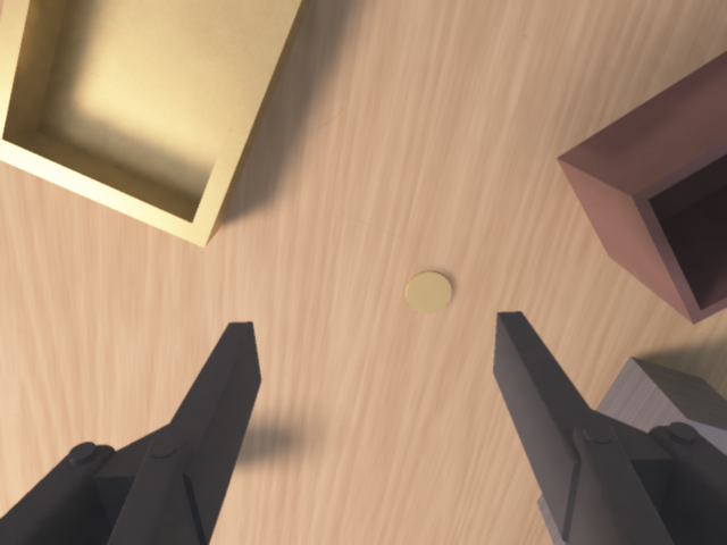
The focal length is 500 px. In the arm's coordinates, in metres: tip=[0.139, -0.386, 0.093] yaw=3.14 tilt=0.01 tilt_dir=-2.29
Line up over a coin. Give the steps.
Coin: at (428, 292)
Spot straight below the gripper: (369, 233)
Offset right in the picture ≈ 0.028 m
Offset up in the picture ≈ -0.031 m
Picture right, in the arm's axes = (cos(yaw), sin(yaw)) = (cos(3.14), sin(3.14)) = (-1.000, 0.002)
Picture up, in the arm's axes = (-sin(yaw), cos(yaw)) = (-0.002, -1.000)
Move = offset right × picture right + offset up × picture up = 0.028 × (-1.000, 0.002) + (-0.031) × (-0.002, -1.000) = (-0.028, 0.031) m
Goal = tip + move = (0.139, -0.386) + (-0.028, 0.031) = (0.111, -0.355) m
Length of the move = √((-0.028)² + 0.031²) = 0.042 m
Lined up before the move (within 0.02 m)? 0.042 ≥ 0.02, so no
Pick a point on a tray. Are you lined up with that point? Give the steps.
Tray: at (142, 99)
Spot straight below the gripper: (369, 233)
Offset right in the picture ≈ -0.092 m
Offset up in the picture ≈ 0.065 m
Picture right, in the arm's axes = (cos(yaw), sin(yaw)) = (cos(3.14), sin(3.14)) = (-1.000, 0.002)
Picture up, in the arm's axes = (-sin(yaw), cos(yaw)) = (-0.002, -1.000)
Move = offset right × picture right + offset up × picture up = -0.092 × (-1.000, 0.002) + 0.065 × (-0.002, -1.000) = (0.092, -0.065) m
Goal = tip + move = (0.139, -0.386) + (0.092, -0.065) = (0.231, -0.451) m
Length of the move = √(0.092² + (-0.065)²) = 0.113 m
Lined up (within 0.02 m)? 0.113 ≥ 0.02, so no
